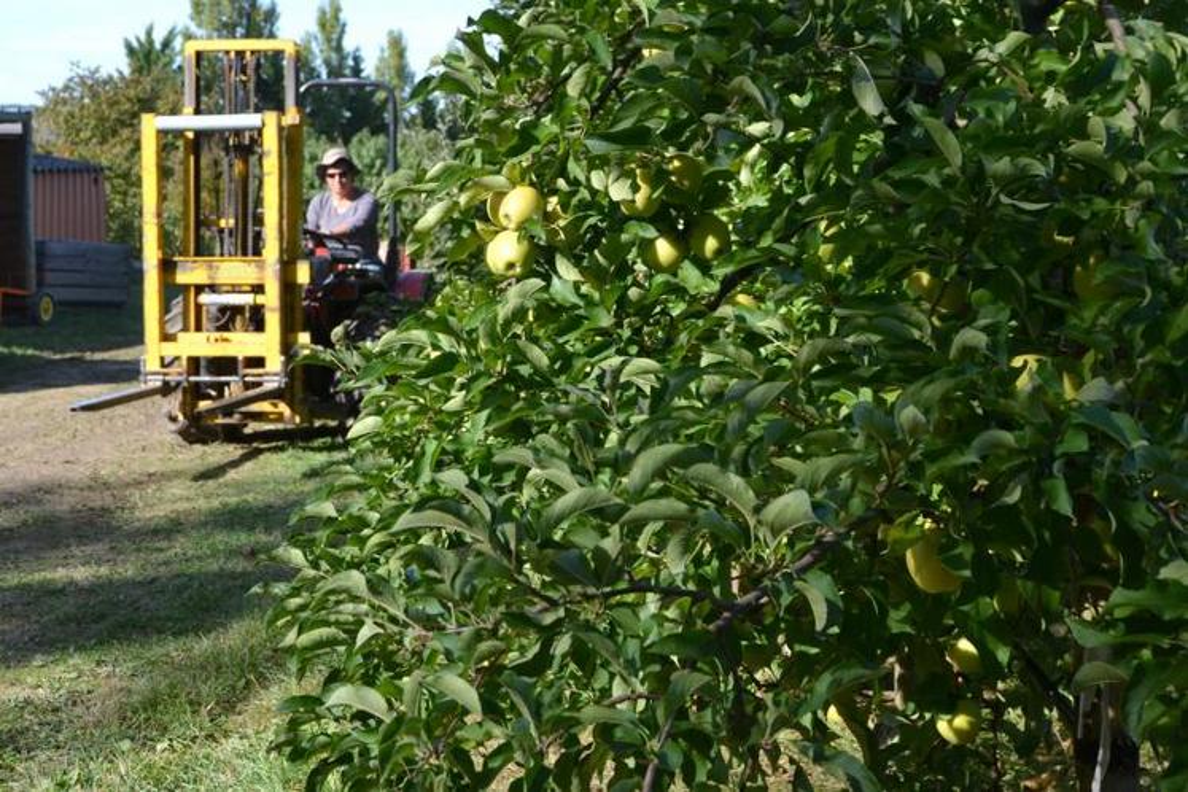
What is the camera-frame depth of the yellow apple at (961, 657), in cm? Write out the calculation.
Edge pixels: (963, 637), (963, 674)
Real size across the view ≈ 4.7 cm
Size in the image = 674 − 637 = 37 px
Focal length ≈ 1610 px
Depth = focal length × real size / size in the image = 1610 × 4.7 / 37 = 204.5 cm
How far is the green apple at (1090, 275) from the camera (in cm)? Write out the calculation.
Edge pixels: (1087, 257), (1107, 299)
Real size across the view ≈ 5.5 cm
Size in the image = √((1107 − 1087)² + (299 − 257)²) = 47 px
Depth = focal length × real size / size in the image = 1610 × 5.5 / 47 = 188.4 cm
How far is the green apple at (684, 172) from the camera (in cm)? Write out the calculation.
Edge pixels: (684, 154), (684, 190)
Real size across the view ≈ 4.5 cm
Size in the image = 190 − 154 = 36 px
Depth = focal length × real size / size in the image = 1610 × 4.5 / 36 = 201.2 cm
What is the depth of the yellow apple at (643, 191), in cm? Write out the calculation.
Edge pixels: (639, 168), (639, 216)
Real size across the view ≈ 5.8 cm
Size in the image = 216 − 168 = 48 px
Depth = focal length × real size / size in the image = 1610 × 5.8 / 48 = 194.5 cm
